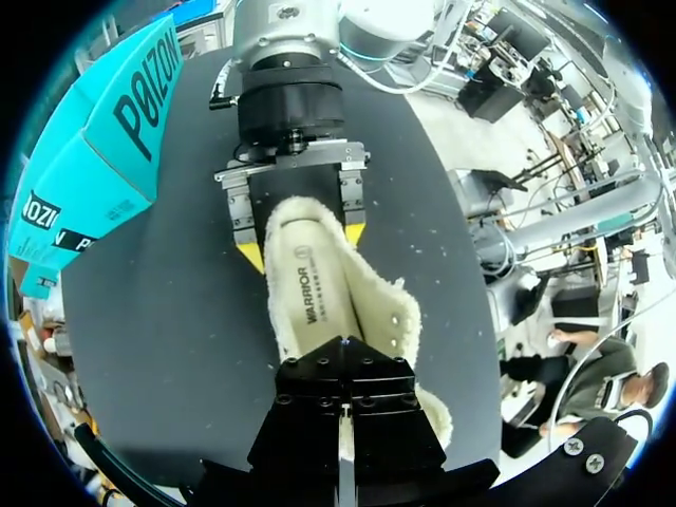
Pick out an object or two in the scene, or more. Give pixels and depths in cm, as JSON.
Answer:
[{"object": "shoe", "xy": [338, 318], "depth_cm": 17.2}]

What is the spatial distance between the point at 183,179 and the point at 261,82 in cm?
17.8

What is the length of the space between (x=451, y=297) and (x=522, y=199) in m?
2.027

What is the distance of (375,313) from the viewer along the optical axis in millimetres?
141

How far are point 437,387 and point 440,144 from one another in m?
1.601

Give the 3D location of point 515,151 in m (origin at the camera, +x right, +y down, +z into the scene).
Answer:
(1.952, -1.222, 1.747)

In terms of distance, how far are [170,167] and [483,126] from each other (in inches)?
97.68

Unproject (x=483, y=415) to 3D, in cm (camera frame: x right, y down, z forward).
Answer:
(23.0, 25.8, 24.6)

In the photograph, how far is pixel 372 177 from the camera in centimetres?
26.5

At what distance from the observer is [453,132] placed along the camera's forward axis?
4.710 ft

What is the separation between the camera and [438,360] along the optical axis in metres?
0.242

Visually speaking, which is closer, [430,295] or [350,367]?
[350,367]

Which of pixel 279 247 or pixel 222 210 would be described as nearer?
pixel 279 247

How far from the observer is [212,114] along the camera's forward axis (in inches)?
8.98

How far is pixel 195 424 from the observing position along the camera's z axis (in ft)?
0.515

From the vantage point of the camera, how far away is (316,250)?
0.658 feet

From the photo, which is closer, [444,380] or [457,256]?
[444,380]

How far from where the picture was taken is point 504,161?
158.8 centimetres
